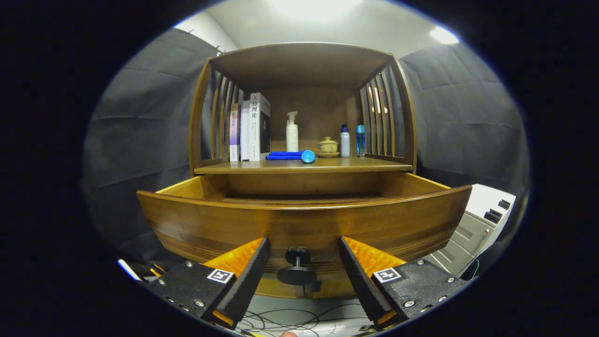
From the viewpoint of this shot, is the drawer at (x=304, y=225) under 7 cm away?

nope

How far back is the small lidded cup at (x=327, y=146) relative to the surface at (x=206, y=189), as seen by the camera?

approximately 19.0 cm

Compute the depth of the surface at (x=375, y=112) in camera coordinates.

approximately 47.2 cm

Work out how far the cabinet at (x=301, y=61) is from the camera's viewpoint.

approximately 36.7 cm

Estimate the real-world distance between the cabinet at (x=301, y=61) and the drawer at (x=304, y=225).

approximately 52.9 cm

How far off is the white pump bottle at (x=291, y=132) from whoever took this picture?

approximately 53.0 cm

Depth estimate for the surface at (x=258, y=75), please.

approximately 44.7 cm

